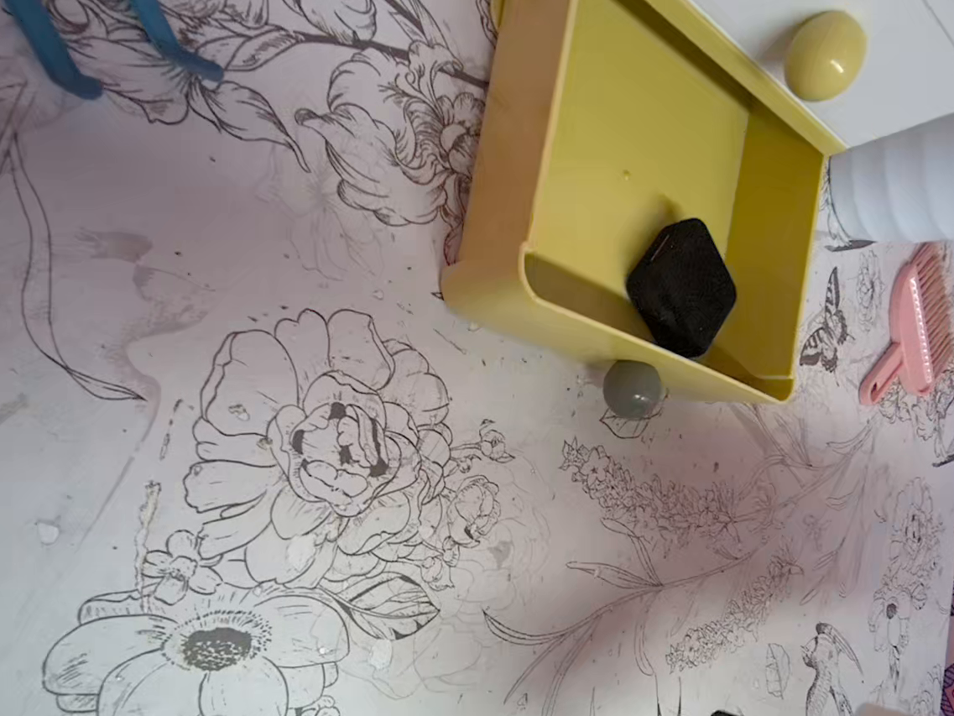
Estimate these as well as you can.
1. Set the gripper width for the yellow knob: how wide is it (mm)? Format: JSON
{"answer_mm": 28}
